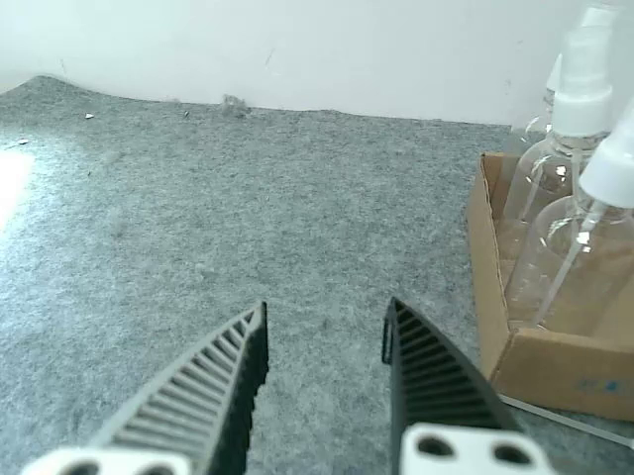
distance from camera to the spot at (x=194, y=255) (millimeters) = 362
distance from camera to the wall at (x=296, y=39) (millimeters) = 535
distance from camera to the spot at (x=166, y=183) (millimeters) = 437
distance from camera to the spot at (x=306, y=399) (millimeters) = 253
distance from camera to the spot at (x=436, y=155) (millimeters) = 472
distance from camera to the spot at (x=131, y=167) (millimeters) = 459
